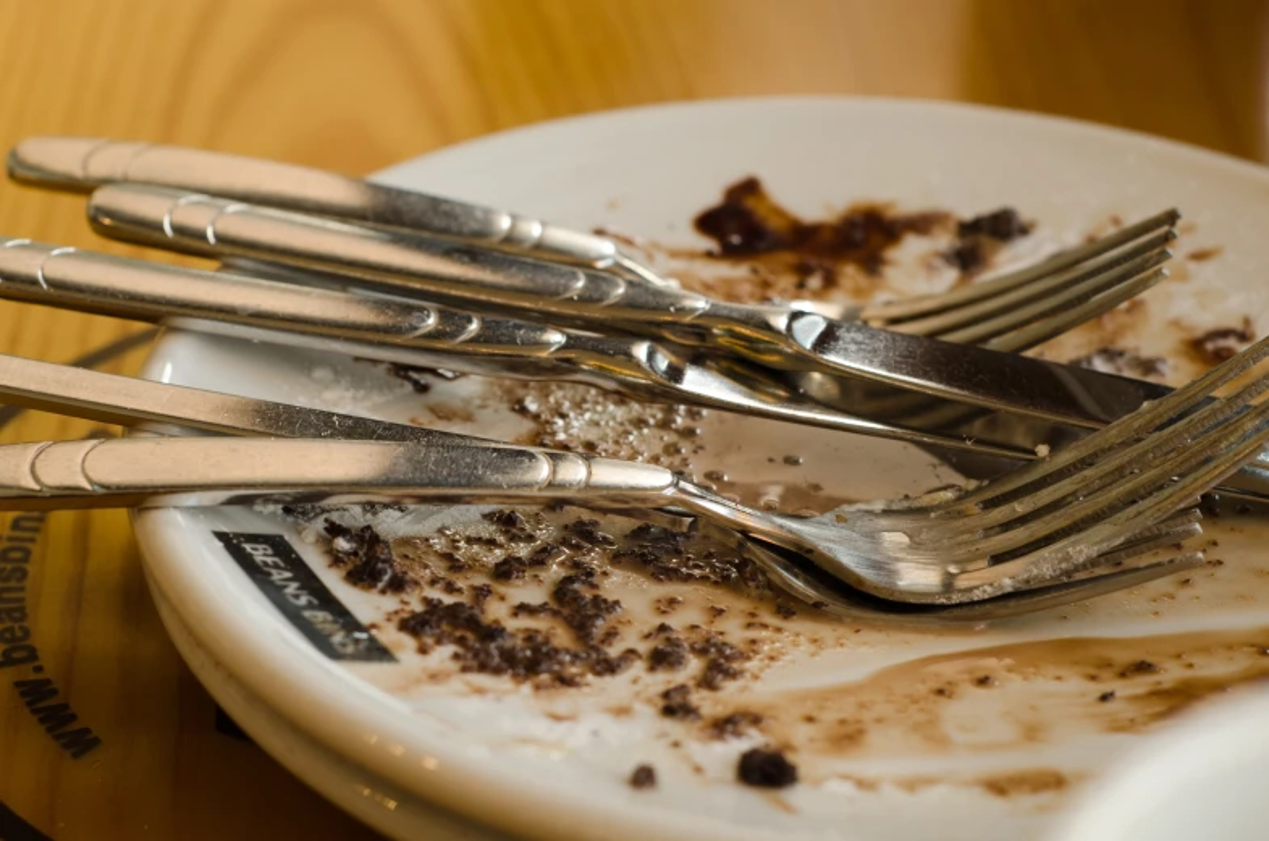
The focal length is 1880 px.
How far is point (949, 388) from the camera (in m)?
0.253
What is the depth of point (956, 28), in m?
0.410
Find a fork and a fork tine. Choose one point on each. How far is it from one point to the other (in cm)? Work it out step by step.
Fork: at (558, 243), depth ~ 27.9 cm
Fork tine: at (1020, 274), depth ~ 28.6 cm
Difference across the image ~ 7.0 cm
Depth difference = 28.6 - 27.9 = 0.7 cm
Total distance = sqrt(difference across the image**2 + depth difference**2) = sqrt(7.0**2 + 0.7**2) = 7.0 cm
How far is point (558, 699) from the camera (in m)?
0.212
